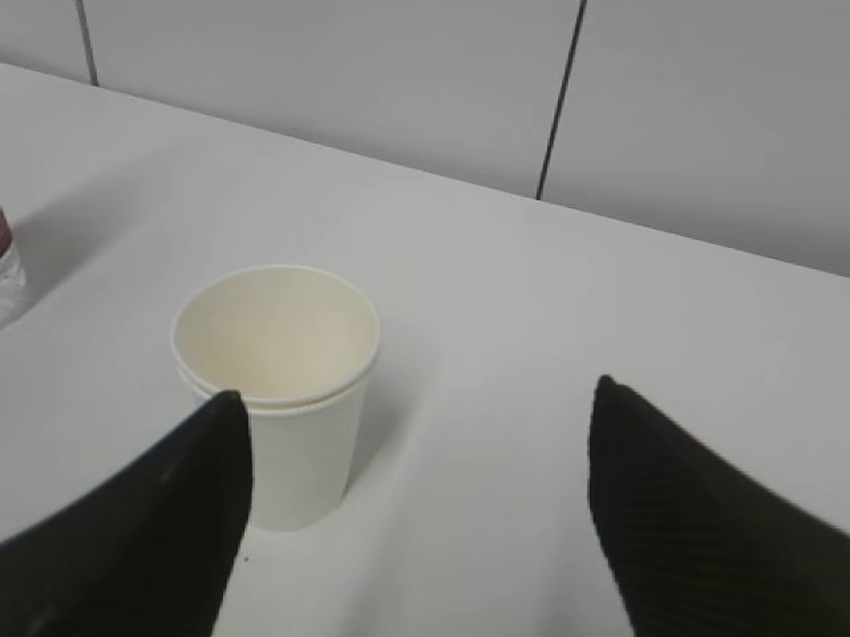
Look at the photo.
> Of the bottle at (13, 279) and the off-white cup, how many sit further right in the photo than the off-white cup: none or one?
None.
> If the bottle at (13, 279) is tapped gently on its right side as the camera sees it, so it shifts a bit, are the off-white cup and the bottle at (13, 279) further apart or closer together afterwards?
Further apart.
